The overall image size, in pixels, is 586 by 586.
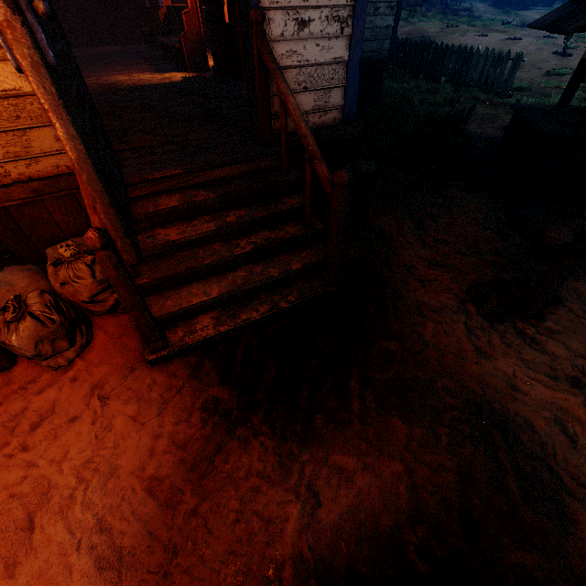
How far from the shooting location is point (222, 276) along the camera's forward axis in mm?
2650

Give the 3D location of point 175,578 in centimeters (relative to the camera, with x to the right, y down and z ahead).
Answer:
(-60, 145, 149)

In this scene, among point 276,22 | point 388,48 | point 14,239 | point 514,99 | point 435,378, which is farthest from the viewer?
point 514,99

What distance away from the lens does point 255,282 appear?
8.50 ft

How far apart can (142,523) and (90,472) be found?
48 centimetres

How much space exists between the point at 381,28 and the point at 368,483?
29.8ft

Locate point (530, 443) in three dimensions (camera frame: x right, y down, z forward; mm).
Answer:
(1535, 973, 1893)

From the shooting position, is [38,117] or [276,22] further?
[276,22]

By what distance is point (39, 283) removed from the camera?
8.71 ft

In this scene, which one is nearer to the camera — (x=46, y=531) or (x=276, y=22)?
(x=46, y=531)

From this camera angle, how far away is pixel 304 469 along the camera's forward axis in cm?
181

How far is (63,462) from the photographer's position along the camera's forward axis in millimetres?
1857

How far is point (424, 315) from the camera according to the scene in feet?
8.78

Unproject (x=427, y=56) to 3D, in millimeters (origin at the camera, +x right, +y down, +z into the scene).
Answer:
(4621, -8154, 10094)

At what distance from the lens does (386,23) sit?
22.4ft

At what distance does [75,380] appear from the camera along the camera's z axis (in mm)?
2275

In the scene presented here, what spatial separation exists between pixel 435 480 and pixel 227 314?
6.18ft

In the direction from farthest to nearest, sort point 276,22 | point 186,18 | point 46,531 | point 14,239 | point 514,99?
point 514,99, point 186,18, point 14,239, point 276,22, point 46,531

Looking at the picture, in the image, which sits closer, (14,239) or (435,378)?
(435,378)

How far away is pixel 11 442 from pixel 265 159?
3.00 m

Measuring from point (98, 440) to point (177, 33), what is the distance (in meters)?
9.85

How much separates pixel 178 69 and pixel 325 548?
933 centimetres

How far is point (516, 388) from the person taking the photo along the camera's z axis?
217 centimetres
